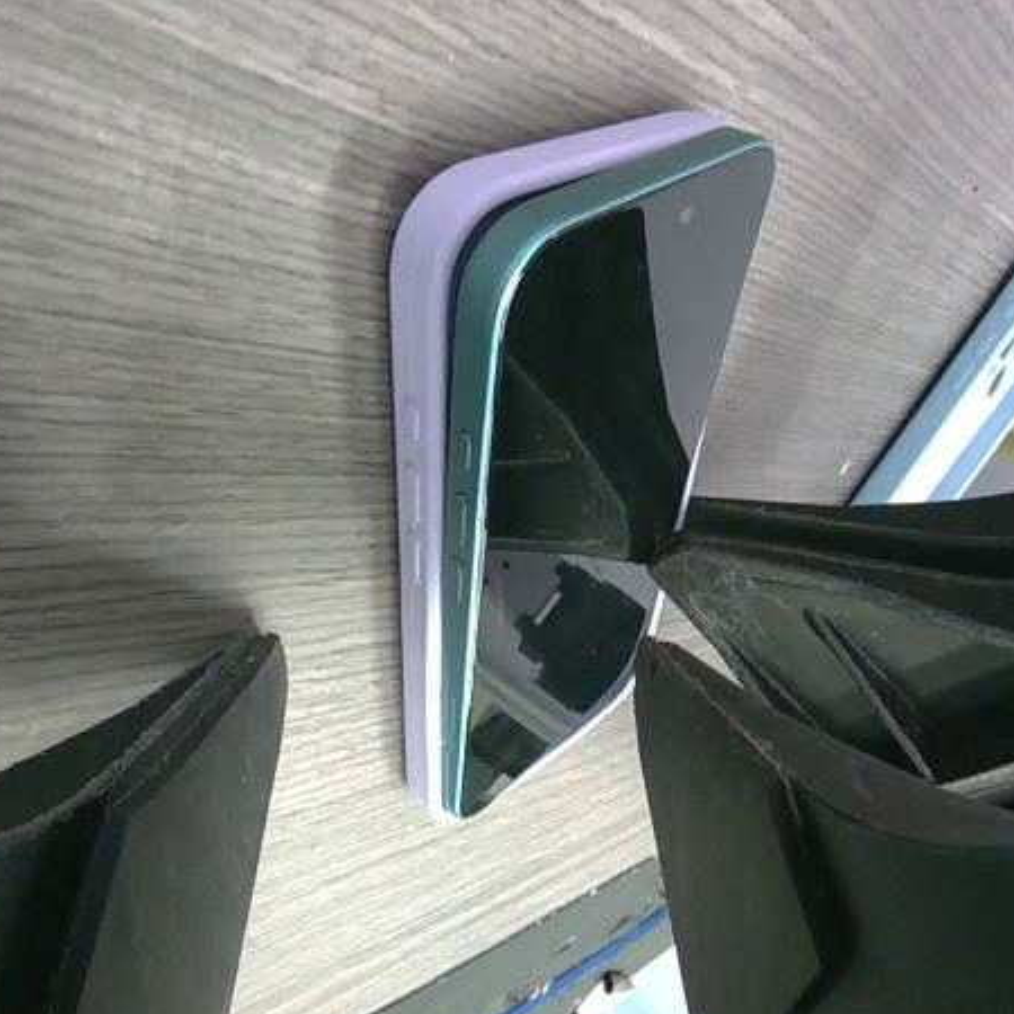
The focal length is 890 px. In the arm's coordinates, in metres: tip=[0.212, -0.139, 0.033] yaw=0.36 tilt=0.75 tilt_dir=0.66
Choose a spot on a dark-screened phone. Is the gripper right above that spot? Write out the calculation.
Dark-screened phone: at (598, 427)
Spot straight below the gripper: (407, 610)
Gap right in the picture ≈ 0.034 m
Gap up in the picture ≈ 0.029 m
Picture right, in the arm's axes = (cos(yaw), sin(yaw)) = (cos(0.36), sin(0.36)) = (0.936, 0.352)
Picture up, in the arm's axes = (-sin(yaw), cos(yaw)) = (-0.352, 0.936)
Move = gap right * picture right + gap up * picture up = 0.034 * (0.936, 0.352) + 0.029 * (-0.352, 0.936) = (0.022, 0.039) m
New position = tip + move = (0.212, -0.139) + (0.022, 0.039) = (0.234, -0.100) m
Length of the move = sqrt(0.022^2 + 0.039^2) = 0.045 m
Lined up (within 0.02 m)? 0.045 >= 0.02, so no
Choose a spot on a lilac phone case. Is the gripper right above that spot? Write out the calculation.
Lilac phone case: at (424, 469)
Spot straight below the gripper: (407, 610)
Gap right in the picture ≈ 0.003 m
Gap up in the picture ≈ 0.030 m
Picture right, in the arm's axes = (cos(yaw), sin(yaw)) = (cos(0.36), sin(0.36)) = (0.936, 0.352)
Picture up, in the arm's axes = (-sin(yaw), cos(yaw)) = (-0.352, 0.936)
Move = gap right * picture right + gap up * picture up = 0.003 * (0.936, 0.352) + 0.030 * (-0.352, 0.936) = (-0.008, 0.029) m
New position = tip + move = (0.212, -0.139) + (-0.008, 0.029) = (0.204, -0.110) m
Length of the move = sqrt((-0.008)^2 + 0.029^2) = 0.030 m
Lined up (within 0.02 m)? 0.030 >= 0.02, so no
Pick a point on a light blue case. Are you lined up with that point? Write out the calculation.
Light blue case: at (981, 368)
Spot straight below the gripper: (407, 610)
Gap right in the picture ≈ 0.260 m
Gap up in the picture ≈ -0.040 m (measured in the arm's xy plane; from this camera angle, the point appears above the landing spot)
Picture right, in the arm's axes = (cos(yaw), sin(yaw)) = (cos(0.36), sin(0.36)) = (0.936, 0.352)
Picture up, in the arm's axes = (-sin(yaw), cos(yaw)) = (-0.352, 0.936)
Move = gap right * picture right + gap up * picture up = 0.260 * (0.936, 0.352) + (-0.040) * (-0.352, 0.936) = (0.257, 0.054) m
New position = tip + move = (0.212, -0.139) + (0.257, 0.054) = (0.469, -0.085) m
Length of the move = sqrt(0.257^2 + 0.054^2) = 0.263 m
Lined up (within 0.02 m)? 0.263 >= 0.02, so no
